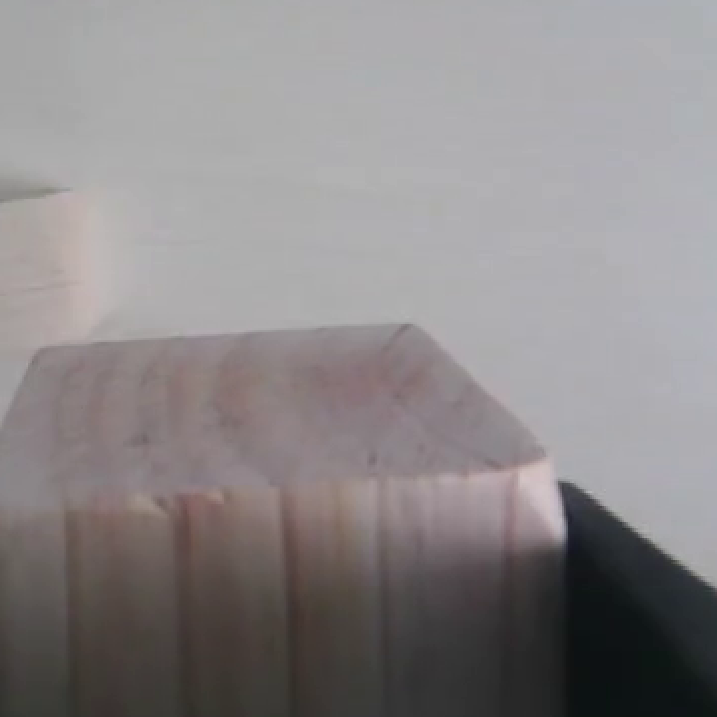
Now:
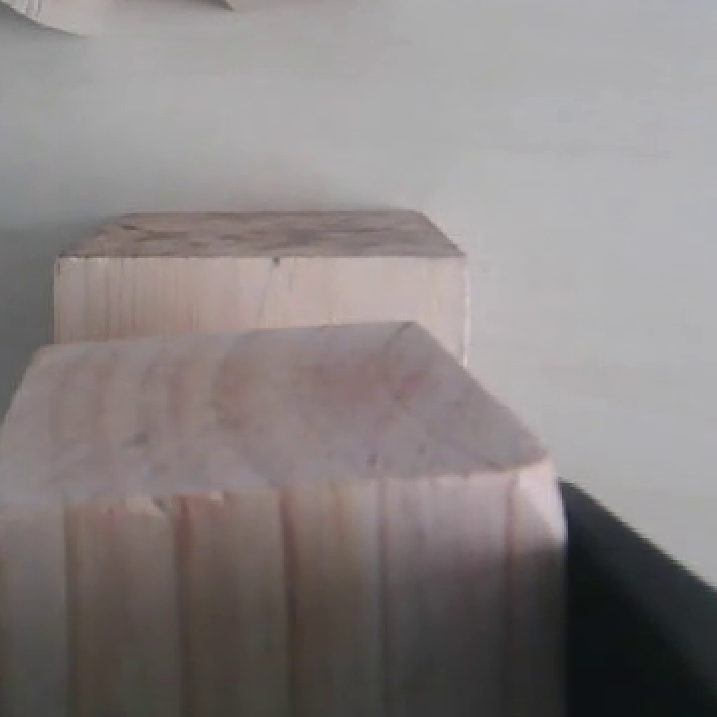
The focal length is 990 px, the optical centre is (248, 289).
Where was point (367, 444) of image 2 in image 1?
moved
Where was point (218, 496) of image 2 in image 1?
moved
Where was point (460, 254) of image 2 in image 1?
hidden
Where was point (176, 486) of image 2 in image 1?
moved
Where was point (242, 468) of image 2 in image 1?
moved
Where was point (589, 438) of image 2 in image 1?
hidden
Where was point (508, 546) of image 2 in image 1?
moved
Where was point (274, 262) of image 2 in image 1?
out of view
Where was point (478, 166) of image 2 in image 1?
hidden
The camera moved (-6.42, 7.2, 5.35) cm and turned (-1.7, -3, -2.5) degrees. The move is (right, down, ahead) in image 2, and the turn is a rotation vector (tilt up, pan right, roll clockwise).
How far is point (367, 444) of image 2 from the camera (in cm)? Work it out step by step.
Match in image 1: it moved, so can't triangulate
Depth ≈ 10.4 cm
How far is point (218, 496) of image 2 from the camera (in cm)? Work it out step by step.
Match in image 1: it moved, so can't triangulate
Depth ≈ 9.4 cm
